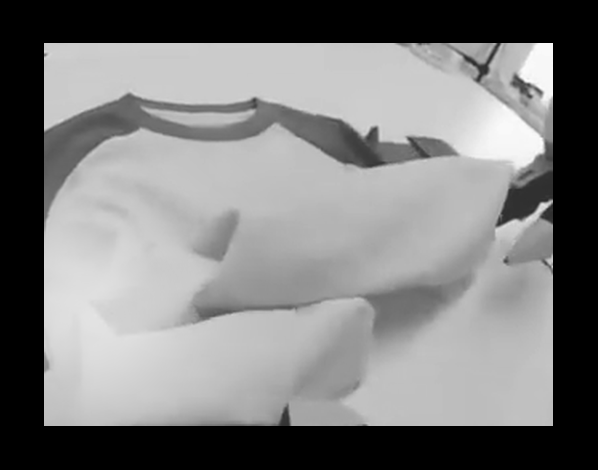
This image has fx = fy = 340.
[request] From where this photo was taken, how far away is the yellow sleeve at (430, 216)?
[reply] approximately 18.8 cm
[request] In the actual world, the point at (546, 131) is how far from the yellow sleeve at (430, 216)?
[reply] approximately 19.1 cm
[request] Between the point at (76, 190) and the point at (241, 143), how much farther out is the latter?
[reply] approximately 9.3 cm
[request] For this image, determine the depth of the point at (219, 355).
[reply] approximately 11.1 cm
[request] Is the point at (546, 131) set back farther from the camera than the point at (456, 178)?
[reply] yes
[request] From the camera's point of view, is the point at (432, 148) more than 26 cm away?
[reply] yes
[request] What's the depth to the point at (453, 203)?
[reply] approximately 19.8 cm
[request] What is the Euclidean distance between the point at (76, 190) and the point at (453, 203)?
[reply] approximately 22.8 cm
